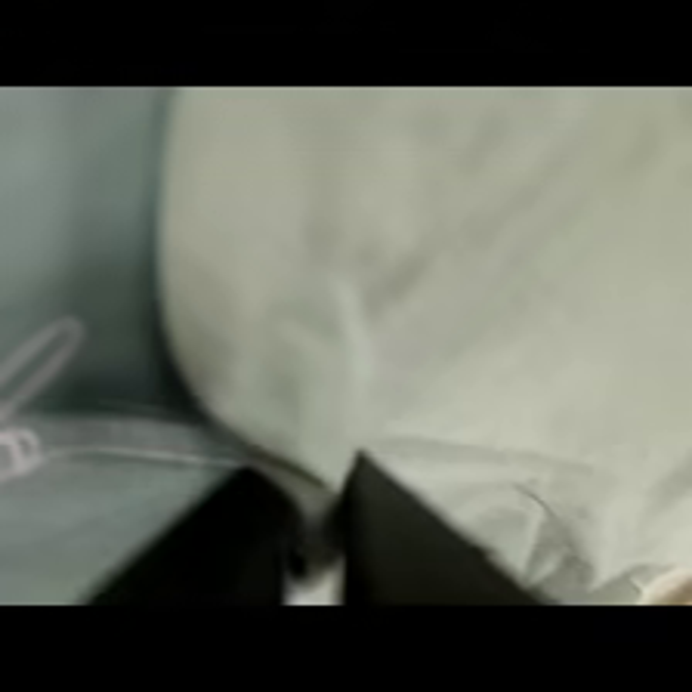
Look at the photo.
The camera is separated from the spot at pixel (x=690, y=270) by 23 cm.
